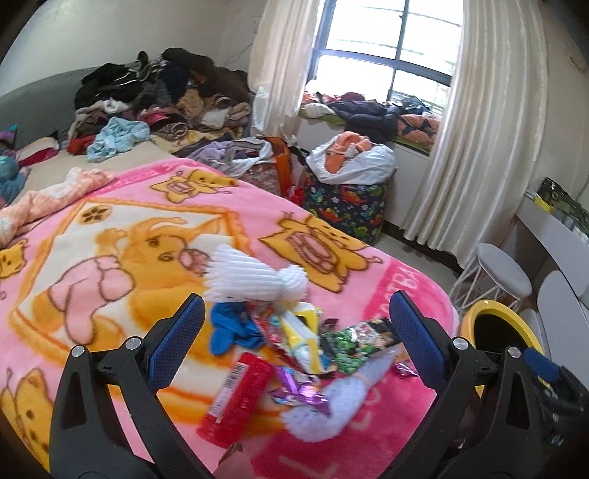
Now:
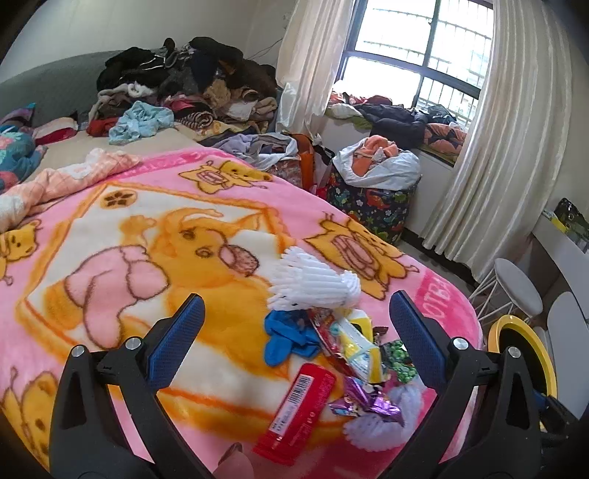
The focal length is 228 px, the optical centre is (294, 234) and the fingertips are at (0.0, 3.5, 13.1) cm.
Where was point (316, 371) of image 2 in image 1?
[252, 360]
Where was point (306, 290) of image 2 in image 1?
[233, 283]
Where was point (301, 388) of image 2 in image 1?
[236, 375]
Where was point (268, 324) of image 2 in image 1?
[212, 317]
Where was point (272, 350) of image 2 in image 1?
[215, 341]
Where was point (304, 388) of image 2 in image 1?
[238, 375]
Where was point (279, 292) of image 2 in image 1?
[212, 286]
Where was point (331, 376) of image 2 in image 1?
[267, 364]
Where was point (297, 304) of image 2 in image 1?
[232, 297]
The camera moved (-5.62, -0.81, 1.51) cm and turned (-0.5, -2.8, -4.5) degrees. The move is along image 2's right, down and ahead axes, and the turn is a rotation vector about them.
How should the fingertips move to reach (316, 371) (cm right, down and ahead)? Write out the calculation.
In image 1: (252, 360)
Lens distortion: too large to triangulate
Depth by eye ~ 16.4 cm
Right of the camera ~ 1.8 cm
Down from the camera ~ 11.4 cm
Offset = (right, down, depth) - fingertips = (1.8, 11.4, 16.4) - (0.0, 3.5, 13.1) = (1.8, 7.9, 3.3) cm
Between the fingers? no
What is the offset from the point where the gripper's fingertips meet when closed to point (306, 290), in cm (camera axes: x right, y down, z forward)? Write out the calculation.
In image 1: (233, 283)
Lens distortion: small
With the camera's turn undone = (233, 283) rotated by (0.5, 2.8, 4.5) degrees = (241, 276)
Parallax in x = 241 - 306 = -65 px
Pixels from centre = 241 - 294 = -53 px
Depth = (focal length * move right - pixels from centre * move ahead) / parallax = (228 * (-5.62) - (-53) * 1.51) / (-65) = (-1281.36 - (-80.03)) / (-65) = -1201.33 / (-65) = 18.5 cm
Right of the camera ~ 1.0 cm
Down from the camera ~ 4.7 cm
Offset = (right, down, depth) - fingertips = (1.0, 4.7, 18.5) - (0.0, 3.5, 13.1) = (1.0, 1.2, 5.4) cm
Between the fingers? no
